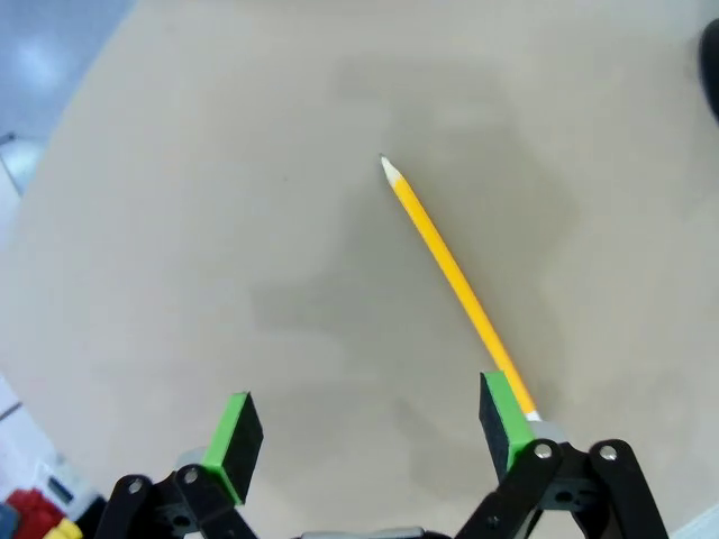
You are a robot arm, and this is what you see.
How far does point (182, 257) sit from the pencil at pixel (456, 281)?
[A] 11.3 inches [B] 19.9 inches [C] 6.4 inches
[C] 6.4 inches
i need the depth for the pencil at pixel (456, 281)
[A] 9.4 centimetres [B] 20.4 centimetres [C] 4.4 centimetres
[B] 20.4 centimetres
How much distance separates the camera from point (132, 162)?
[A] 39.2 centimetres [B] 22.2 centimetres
[B] 22.2 centimetres
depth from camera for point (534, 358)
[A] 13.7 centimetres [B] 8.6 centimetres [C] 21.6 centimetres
[C] 21.6 centimetres
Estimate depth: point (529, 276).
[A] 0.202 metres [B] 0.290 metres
[A] 0.202 metres
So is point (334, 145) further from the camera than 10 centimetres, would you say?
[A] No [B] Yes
[B] Yes
